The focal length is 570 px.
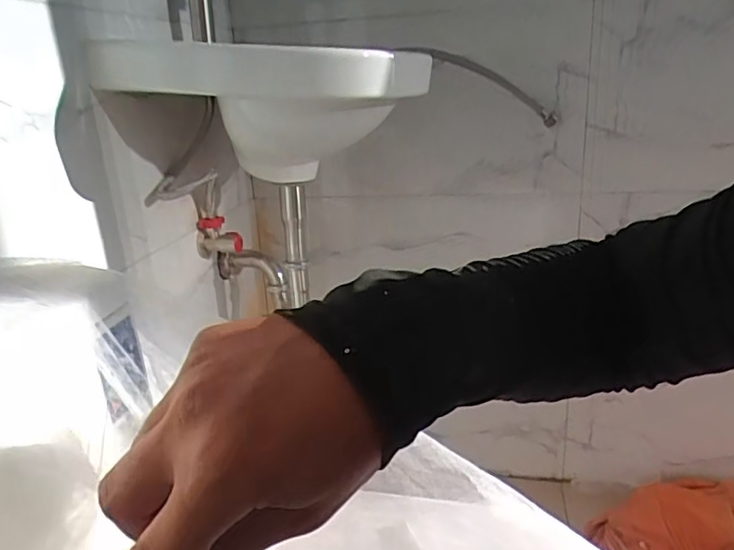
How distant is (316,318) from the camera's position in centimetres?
23.2

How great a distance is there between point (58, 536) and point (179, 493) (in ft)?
0.973

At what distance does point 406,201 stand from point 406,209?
0.014 m

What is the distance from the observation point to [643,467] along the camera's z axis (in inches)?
43.73

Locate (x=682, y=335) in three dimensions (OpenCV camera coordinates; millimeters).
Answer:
(183, 35, 329)

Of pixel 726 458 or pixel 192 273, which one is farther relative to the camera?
pixel 726 458

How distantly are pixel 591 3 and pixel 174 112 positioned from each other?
61.2 cm

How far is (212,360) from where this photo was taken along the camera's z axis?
217 mm

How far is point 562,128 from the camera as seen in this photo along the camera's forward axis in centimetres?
89.0

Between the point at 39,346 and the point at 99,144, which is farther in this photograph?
the point at 99,144

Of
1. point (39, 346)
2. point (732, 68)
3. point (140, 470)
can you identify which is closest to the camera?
point (140, 470)

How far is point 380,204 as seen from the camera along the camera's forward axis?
38.92 inches

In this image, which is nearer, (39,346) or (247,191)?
(39,346)

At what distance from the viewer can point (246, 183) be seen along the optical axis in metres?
1.016

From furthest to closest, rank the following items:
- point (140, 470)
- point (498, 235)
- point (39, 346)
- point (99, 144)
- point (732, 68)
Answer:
point (498, 235), point (732, 68), point (99, 144), point (39, 346), point (140, 470)

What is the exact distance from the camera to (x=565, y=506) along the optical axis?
44.13 inches

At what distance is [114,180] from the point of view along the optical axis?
0.708m

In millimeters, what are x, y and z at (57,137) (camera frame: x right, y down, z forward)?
(-325, -145, 596)

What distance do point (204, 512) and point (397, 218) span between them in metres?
0.842

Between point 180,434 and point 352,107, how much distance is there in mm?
538

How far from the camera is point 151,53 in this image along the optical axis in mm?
627

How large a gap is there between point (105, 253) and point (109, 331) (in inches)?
9.44

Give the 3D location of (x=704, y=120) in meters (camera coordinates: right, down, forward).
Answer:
(0.517, -0.236, 0.868)
